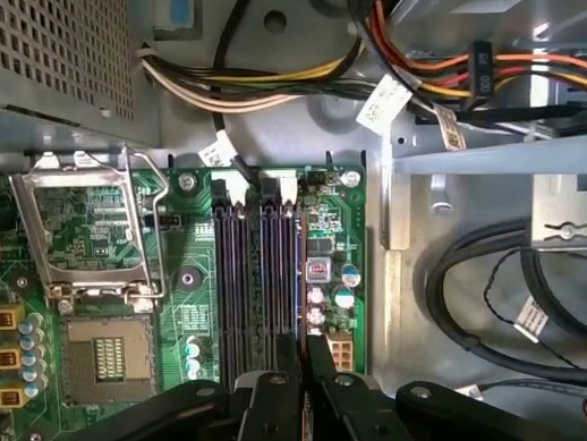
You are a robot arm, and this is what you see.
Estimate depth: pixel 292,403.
10.4 cm
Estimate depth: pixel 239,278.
19.7 cm
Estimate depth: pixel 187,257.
19.9 cm
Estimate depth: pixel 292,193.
18.4 cm
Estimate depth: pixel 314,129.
20.8 cm
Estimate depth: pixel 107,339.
19.9 cm
